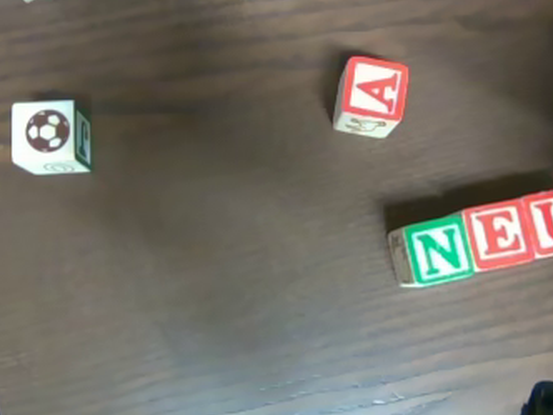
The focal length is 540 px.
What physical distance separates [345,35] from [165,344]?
192 millimetres

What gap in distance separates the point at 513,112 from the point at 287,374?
0.613 ft

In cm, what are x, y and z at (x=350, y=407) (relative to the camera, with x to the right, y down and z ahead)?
(3.7, 10.1, 27.3)

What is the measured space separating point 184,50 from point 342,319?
167 millimetres

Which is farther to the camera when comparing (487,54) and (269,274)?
(487,54)

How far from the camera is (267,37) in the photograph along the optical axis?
300mm

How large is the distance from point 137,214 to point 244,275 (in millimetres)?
65

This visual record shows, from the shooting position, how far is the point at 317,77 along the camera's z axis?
0.298 metres

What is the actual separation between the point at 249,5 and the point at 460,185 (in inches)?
5.98

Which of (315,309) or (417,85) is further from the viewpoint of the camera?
(417,85)

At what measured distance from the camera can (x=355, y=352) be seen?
0.909 ft

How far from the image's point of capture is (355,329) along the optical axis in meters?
0.279

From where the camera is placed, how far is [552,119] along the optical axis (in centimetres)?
30.2

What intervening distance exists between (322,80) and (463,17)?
0.089 m

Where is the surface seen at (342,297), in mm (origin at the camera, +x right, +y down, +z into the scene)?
(34, 47, 281)

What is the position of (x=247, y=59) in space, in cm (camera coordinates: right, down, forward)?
(-1.6, -8.1, 29.8)

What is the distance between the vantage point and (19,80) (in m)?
0.289

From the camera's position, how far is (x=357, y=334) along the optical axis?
0.915ft

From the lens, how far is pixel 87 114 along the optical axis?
11.35 inches

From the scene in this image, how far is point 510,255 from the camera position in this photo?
0.851ft

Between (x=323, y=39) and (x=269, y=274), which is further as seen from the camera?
(x=323, y=39)
